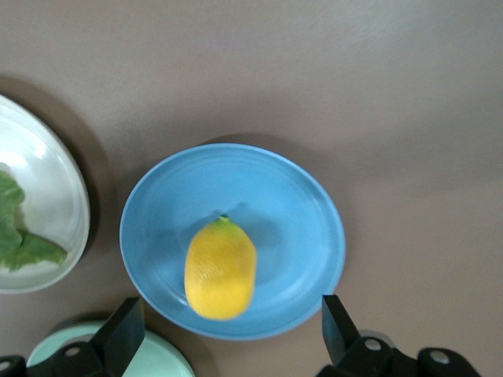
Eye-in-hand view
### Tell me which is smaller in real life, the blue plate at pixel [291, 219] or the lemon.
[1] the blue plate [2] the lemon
[2] the lemon

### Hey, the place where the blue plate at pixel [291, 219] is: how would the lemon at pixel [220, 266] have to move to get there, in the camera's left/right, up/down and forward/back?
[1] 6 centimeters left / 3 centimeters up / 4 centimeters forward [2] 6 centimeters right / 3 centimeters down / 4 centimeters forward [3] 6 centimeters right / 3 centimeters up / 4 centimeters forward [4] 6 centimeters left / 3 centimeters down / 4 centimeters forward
[3] 6 centimeters right / 3 centimeters up / 4 centimeters forward

